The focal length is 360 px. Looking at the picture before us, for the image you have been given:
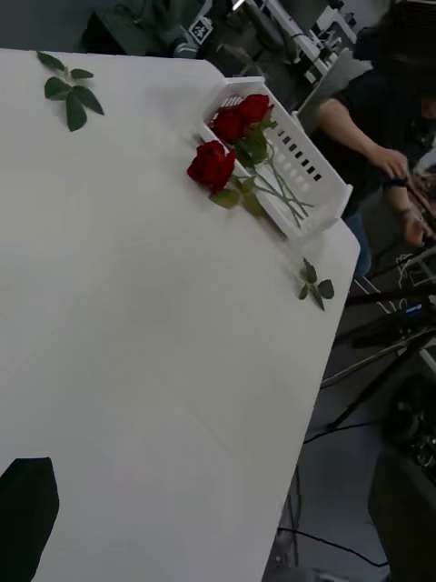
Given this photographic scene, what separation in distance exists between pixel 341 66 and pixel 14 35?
158.5cm

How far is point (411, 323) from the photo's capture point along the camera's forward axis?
123.5cm

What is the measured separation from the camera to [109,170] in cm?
53.9

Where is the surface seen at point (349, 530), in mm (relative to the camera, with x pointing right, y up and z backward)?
(613, -1102, -1619)

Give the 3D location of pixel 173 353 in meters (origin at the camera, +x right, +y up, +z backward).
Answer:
(-0.054, -0.078, -0.451)

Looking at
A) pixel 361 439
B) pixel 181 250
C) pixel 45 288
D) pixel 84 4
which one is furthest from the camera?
pixel 84 4

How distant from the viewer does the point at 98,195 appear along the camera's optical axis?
499mm

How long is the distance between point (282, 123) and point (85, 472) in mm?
875

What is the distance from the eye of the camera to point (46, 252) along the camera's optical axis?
40.6 cm

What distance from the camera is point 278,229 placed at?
79.6cm

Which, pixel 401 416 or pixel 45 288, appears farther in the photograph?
pixel 401 416

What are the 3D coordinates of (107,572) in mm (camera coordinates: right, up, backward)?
(-91, -238, -298)

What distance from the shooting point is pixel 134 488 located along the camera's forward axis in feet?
1.128

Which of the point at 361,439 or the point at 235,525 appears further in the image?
the point at 361,439

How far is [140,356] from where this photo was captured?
1.375 feet

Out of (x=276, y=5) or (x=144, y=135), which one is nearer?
(x=144, y=135)

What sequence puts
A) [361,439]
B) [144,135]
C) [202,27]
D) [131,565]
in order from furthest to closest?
1. [361,439]
2. [202,27]
3. [144,135]
4. [131,565]

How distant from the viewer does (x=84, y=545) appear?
29.7 centimetres

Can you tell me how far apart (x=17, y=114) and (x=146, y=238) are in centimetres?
23.8

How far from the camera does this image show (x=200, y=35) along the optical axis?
174.2cm

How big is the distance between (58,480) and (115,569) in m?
0.090

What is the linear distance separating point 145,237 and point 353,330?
1.066 meters

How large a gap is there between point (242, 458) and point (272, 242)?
0.447m
